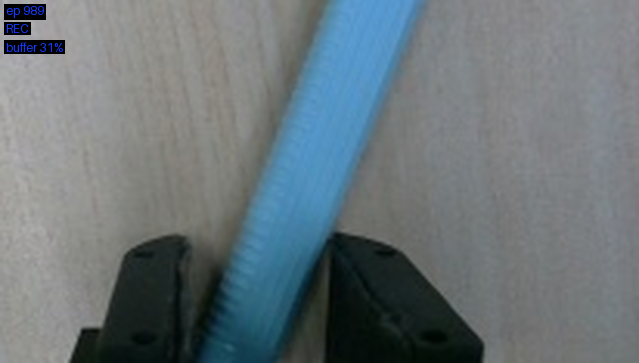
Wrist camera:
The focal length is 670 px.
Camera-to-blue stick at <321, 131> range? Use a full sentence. The distance between the lens and the blue stick at <321, 131> is 10 centimeters.
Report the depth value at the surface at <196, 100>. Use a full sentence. Looking through the camera, the surface at <196, 100> is about 10 centimeters away.
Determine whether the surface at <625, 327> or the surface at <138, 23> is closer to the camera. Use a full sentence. Measured from the camera, the closer of the surface at <625, 327> and the surface at <138, 23> is the surface at <138, 23>.
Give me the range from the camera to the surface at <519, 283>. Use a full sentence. Seen from the camera, the surface at <519, 283> lies at a depth of 11 centimeters.
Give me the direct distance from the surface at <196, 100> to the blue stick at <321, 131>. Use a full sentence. From the surface at <196, 100> to the blue stick at <321, 131> it is 2 centimeters.
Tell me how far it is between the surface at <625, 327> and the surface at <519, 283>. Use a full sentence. The Euclidean distance from the surface at <625, 327> to the surface at <519, 283> measures 2 centimeters.
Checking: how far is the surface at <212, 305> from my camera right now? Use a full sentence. The z-distance from the camera to the surface at <212, 305> is 9 centimeters.
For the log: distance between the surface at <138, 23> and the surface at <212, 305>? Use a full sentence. Going straight from the surface at <138, 23> to the surface at <212, 305> covers 4 centimeters.
